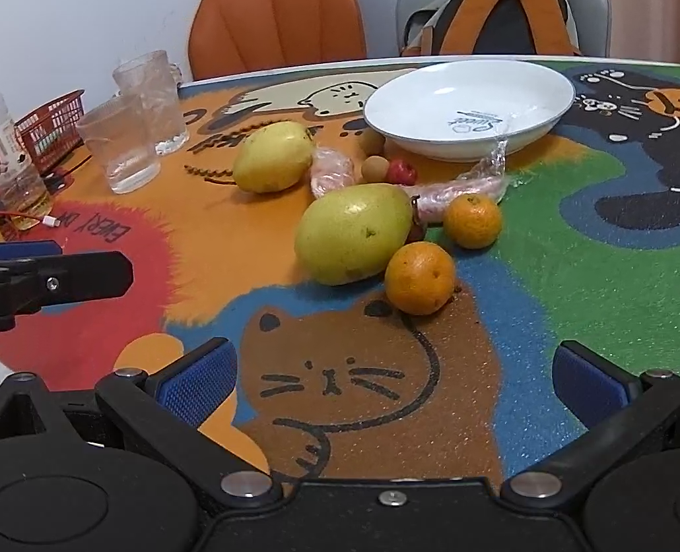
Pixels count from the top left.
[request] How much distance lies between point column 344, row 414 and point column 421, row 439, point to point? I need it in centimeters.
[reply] 4.6
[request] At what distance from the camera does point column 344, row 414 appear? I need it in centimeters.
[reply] 26.0
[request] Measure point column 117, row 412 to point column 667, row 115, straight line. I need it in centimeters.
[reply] 52.8
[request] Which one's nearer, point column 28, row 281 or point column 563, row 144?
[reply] point column 28, row 281
